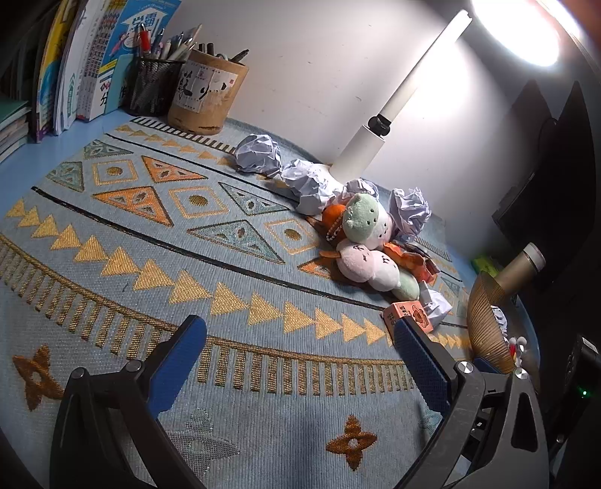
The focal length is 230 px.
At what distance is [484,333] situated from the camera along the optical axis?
8.65 inches

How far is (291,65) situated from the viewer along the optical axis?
0.290 meters

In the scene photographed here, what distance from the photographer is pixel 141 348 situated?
9.9 cm

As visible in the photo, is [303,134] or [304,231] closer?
[304,231]

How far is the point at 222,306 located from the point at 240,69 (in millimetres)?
305

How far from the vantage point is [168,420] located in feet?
0.264

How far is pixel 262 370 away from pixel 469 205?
0.624m

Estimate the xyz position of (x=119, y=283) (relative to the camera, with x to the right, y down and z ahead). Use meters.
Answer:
(-0.114, 0.021, 0.114)

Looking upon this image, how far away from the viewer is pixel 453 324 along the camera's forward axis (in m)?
0.287

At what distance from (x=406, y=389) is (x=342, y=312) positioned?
0.098 meters

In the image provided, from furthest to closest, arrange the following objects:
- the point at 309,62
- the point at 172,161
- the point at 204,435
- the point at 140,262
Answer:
the point at 309,62 > the point at 172,161 > the point at 140,262 > the point at 204,435

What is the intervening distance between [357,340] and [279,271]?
3.51 inches

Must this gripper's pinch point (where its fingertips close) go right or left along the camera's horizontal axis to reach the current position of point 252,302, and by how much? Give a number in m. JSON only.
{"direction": "left", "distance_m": 0.032}

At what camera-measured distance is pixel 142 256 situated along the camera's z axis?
5.33 inches

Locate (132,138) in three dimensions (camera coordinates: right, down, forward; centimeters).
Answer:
(-21.0, -14.2, 21.0)

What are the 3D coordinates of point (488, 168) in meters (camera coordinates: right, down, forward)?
(0.477, -0.206, 0.402)

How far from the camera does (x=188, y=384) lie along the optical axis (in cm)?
10.1

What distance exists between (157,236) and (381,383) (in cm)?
21.4

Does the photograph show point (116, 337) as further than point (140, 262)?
No

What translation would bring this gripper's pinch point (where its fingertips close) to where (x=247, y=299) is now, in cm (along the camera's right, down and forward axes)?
(-3.6, 0.0, 2.9)

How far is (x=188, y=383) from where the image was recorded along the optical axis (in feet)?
0.332

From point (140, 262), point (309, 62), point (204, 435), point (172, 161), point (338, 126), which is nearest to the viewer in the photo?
point (204, 435)

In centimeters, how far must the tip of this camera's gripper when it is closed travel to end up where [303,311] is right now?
4.8

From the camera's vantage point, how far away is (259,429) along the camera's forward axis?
0.330ft

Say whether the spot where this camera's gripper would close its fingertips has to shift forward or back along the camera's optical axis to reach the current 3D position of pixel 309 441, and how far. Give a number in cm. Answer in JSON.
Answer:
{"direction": "back", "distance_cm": 2.5}

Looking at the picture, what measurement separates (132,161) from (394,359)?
1.092 feet

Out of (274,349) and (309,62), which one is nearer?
(274,349)
